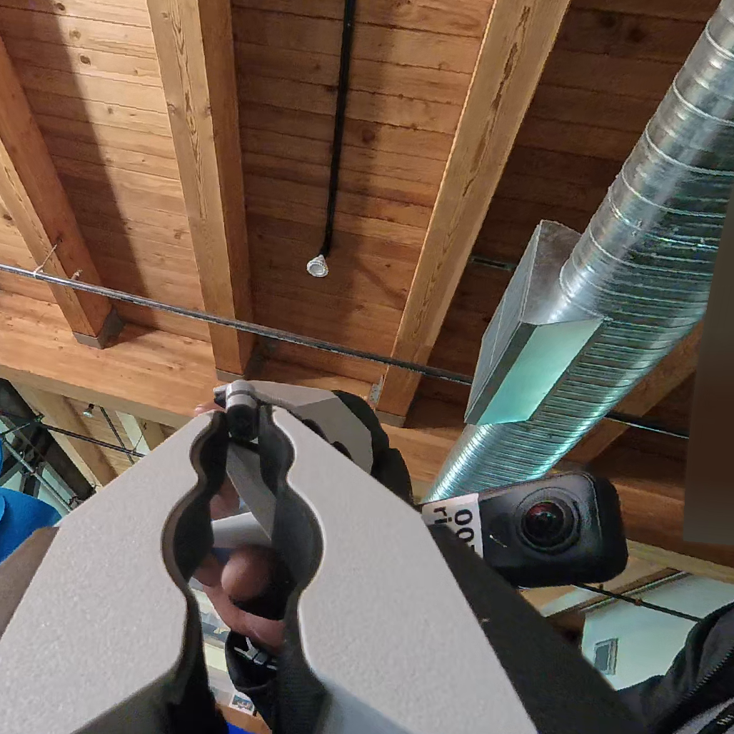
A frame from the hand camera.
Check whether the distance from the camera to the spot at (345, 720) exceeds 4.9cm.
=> Yes.
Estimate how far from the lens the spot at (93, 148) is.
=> Close to 329cm.
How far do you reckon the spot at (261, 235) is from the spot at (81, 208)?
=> Just about 125cm.
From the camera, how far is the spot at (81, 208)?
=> Around 368cm.
